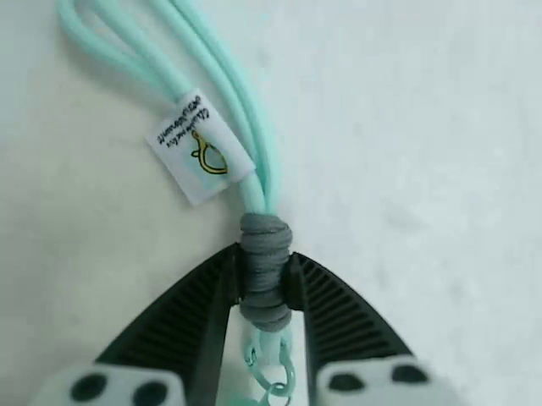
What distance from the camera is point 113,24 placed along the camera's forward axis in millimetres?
138

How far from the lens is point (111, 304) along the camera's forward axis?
0.523ft

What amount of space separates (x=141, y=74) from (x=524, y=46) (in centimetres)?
14.3

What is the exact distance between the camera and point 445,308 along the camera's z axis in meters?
0.157

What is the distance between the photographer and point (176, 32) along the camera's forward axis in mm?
144

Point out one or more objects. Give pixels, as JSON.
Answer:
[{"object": "mint cord", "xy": [212, 76]}]

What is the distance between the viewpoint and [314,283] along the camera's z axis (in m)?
0.113

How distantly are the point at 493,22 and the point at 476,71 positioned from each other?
1.8 cm

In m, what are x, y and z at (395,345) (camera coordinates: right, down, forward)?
(0.026, 0.033, 0.088)

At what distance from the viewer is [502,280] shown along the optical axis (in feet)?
0.505

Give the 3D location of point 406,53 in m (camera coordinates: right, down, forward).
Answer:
(0.048, -0.056, 0.144)

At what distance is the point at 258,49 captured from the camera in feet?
0.483

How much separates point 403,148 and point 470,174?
0.093 feet

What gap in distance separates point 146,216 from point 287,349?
77 millimetres

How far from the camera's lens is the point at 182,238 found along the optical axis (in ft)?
0.513
